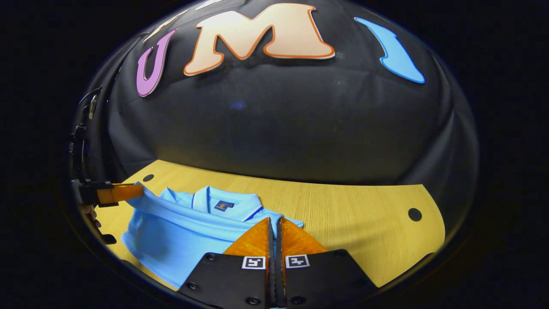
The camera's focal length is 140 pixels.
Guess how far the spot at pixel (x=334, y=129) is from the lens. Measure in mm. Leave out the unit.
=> 263
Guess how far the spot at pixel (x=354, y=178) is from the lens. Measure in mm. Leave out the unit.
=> 310
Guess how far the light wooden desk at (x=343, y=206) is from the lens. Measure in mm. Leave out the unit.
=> 250
